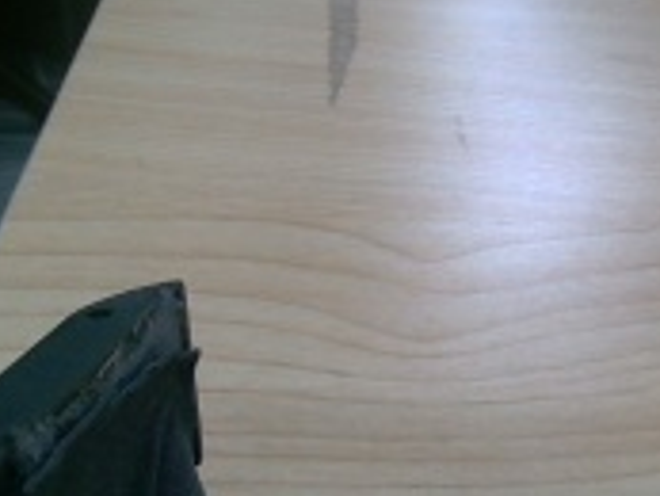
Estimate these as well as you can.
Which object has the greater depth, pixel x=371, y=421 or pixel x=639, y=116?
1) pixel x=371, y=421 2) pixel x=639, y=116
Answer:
2
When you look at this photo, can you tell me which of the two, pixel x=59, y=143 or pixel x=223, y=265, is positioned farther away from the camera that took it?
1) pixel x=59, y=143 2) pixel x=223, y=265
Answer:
1
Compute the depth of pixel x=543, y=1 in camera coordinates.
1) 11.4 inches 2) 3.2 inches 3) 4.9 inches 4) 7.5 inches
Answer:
1
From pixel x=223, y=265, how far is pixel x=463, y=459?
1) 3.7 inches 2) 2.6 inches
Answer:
2
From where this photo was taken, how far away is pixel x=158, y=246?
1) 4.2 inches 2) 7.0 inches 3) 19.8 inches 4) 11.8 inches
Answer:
2
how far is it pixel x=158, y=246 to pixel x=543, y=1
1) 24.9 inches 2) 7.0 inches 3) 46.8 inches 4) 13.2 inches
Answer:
2
